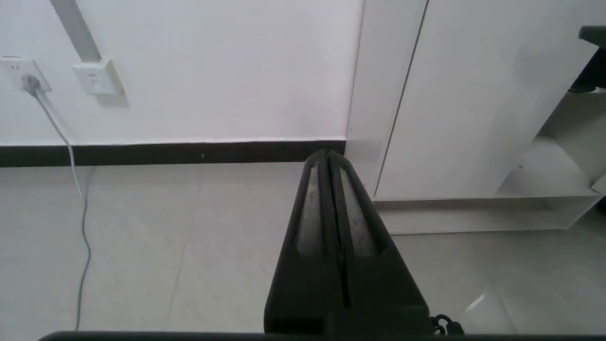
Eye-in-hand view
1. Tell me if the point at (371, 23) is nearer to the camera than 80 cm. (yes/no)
Yes.
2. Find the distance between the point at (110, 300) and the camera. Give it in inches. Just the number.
21.0
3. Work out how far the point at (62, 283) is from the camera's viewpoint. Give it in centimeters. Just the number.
55.1
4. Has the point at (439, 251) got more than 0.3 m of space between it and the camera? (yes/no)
Yes.
